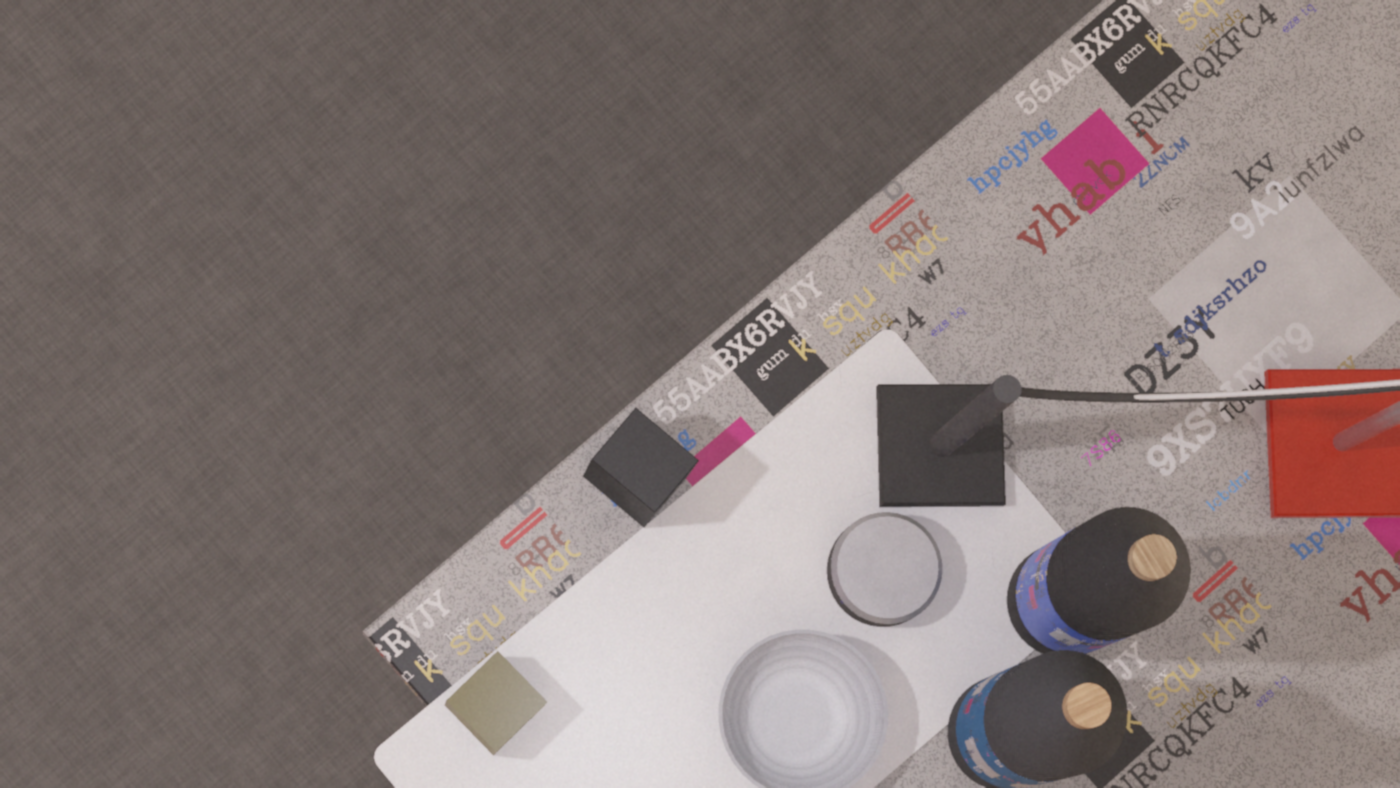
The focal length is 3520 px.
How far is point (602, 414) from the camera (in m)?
3.355
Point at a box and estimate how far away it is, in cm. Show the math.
Pixel: (640, 467)
Opposite edges: (607, 440), (672, 494)
Size in pixels = √((672 − 607)² + (494 − 440)²) = 85 px
Actual size ≈ 6.2 cm
Distance = focal length × actual size / size in pixels = 3520 × 6.2 / 85 = 256.8 cm
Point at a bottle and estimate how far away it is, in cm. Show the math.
Pixel: (1100, 582)
Opposite edges: (1071, 529), (1125, 638)
Size in pixels = √((1125 − 1071)² + (638 − 529)²) = 122 px
Actual size ≈ 8.5 cm
Distance = focal length × actual size / size in pixels = 3520 × 8.5 / 122 = 245.2 cm
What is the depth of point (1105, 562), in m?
2.429
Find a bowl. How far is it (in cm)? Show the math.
Pixel: (803, 712)
Opposite edges: (719, 708), (887, 708)
Size in pixels = 887 − 719 = 168 px
Actual size ≈ 12.6 cm
Distance = focal length × actual size / size in pixels = 3520 × 12.6 / 168 = 264.0 cm
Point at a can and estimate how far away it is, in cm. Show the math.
Pixel: (884, 569)
Opposite edges: (843, 610), (925, 528)
Size in pixels = √((925 − 843)² + (610 − 528)²) = 116 px
Actual size ≈ 8.8 cm
Distance = focal length × actual size / size in pixels = 3520 × 8.8 / 116 = 267.0 cm
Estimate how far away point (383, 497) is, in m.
3.322
